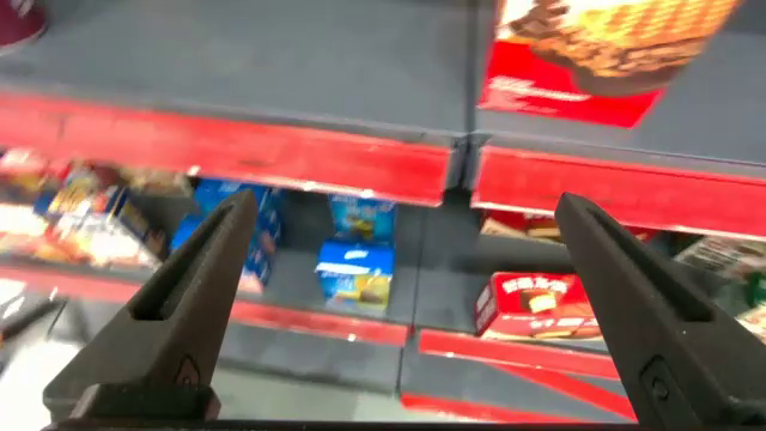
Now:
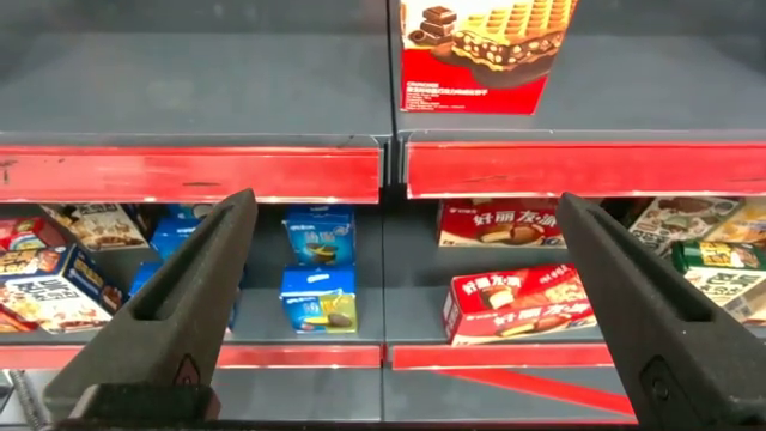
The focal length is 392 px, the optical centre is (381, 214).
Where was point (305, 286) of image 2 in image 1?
[342, 261]
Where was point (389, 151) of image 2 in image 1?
[460, 153]
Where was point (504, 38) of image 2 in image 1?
[624, 40]
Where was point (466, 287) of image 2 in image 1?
[506, 285]
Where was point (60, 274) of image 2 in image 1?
[108, 218]
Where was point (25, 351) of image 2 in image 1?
[73, 281]
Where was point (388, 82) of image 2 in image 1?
[466, 63]
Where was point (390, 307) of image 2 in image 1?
[423, 288]
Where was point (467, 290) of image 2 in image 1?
[507, 288]
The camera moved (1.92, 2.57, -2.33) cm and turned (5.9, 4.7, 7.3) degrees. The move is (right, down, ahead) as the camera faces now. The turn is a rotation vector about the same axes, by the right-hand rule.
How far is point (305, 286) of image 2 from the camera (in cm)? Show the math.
Same point in image 1: (342, 261)
Lens distortion: small
Corrected for the turn = (342, 261) rotated by (-5.9, -4.7, -7.3) degrees = (317, 310)
Parallax in y = 310 - 286 = 24 px
Pixels from centre = 310 - 214 = 96 px
Depth = (focal length * move down - pixels from centre * move ahead) / parallax = (392 * 2.57 - 96 * (-2.33)) / 24 = (1007.44 - (-223.68)) / 24 = 1231.12 / 24 = 51.3 cm
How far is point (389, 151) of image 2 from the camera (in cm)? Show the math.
Same point in image 1: (460, 153)
Lens distortion: small
Corrected for the turn = (460, 153) rotated by (-5.9, -4.7, -7.3) degrees = (421, 187)
Parallax in y = 187 - 151 = 36 px
Pixels from centre = 187 - 214 = -27 px
Depth = (focal length * move down - pixels from centre * move ahead) / parallax = (392 * 2.57 - (-27) * (-2.33)) / 36 = (1007.44 - 62.91) / 36 = 944.53 / 36 = 26.2 cm
